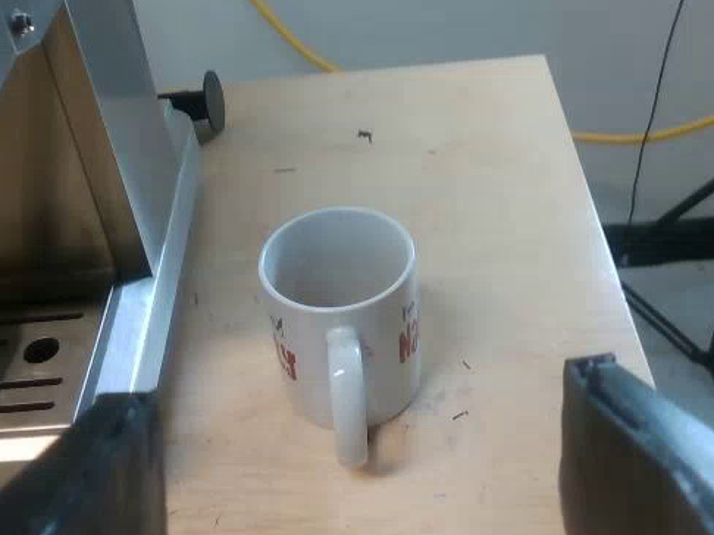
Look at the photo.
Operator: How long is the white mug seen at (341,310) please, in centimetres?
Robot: 13.8 cm
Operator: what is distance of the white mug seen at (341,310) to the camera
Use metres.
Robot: 0.430 m
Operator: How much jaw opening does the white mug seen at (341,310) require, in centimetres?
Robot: 7.5 cm
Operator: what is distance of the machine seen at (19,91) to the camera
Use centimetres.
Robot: 45.2 cm
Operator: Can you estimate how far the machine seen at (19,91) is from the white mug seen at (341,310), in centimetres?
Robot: 19.5 cm
